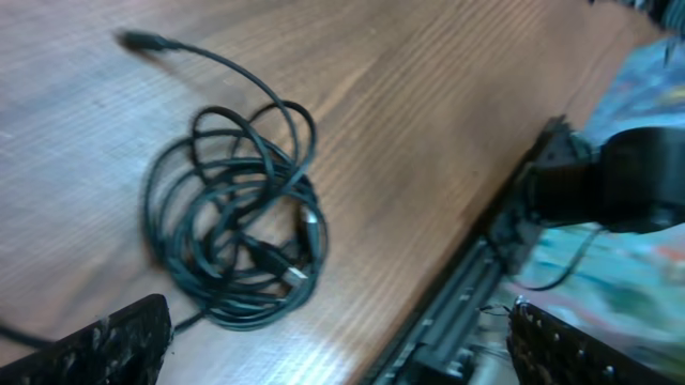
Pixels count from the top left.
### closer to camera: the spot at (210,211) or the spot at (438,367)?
the spot at (210,211)

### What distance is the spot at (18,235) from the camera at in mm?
about 187 mm

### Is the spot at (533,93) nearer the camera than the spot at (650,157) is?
no

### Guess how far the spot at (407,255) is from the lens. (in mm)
about 328 mm

